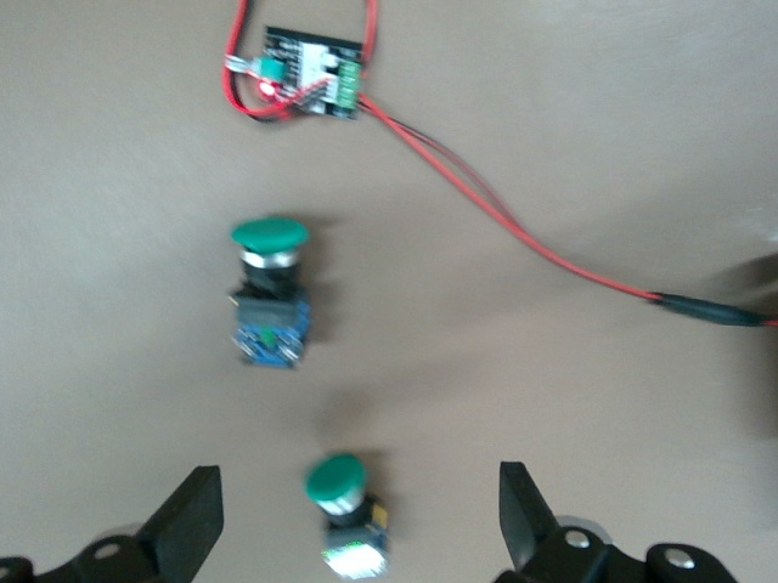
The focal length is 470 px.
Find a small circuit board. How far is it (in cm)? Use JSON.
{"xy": [311, 57], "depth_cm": 22.4}
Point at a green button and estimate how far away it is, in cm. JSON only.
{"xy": [269, 236], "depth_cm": 24.0}
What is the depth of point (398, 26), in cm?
22.5
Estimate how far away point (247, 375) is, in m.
0.299
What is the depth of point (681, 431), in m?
0.286
